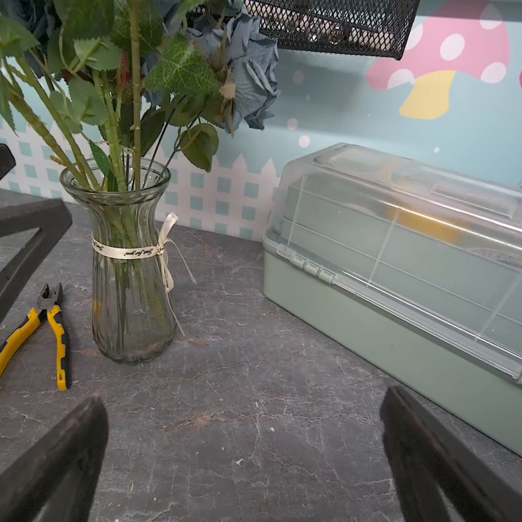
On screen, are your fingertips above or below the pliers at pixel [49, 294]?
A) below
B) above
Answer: A
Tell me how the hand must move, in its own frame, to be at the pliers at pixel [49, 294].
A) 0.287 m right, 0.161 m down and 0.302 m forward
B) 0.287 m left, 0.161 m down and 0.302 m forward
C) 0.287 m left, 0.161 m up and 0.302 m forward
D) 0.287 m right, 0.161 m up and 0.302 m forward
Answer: B
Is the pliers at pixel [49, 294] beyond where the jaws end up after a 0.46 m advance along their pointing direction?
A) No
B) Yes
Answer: A
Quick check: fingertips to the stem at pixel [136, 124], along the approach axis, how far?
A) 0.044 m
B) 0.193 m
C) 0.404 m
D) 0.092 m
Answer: B
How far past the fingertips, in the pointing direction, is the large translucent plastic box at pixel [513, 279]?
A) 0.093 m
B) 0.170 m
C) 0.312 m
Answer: B
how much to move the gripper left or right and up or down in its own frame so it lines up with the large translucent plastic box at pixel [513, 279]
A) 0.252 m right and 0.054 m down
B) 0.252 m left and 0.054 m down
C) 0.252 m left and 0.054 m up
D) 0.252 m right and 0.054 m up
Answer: A
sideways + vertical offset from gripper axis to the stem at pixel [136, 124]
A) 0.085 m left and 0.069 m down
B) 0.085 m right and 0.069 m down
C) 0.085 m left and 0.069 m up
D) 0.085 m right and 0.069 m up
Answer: C
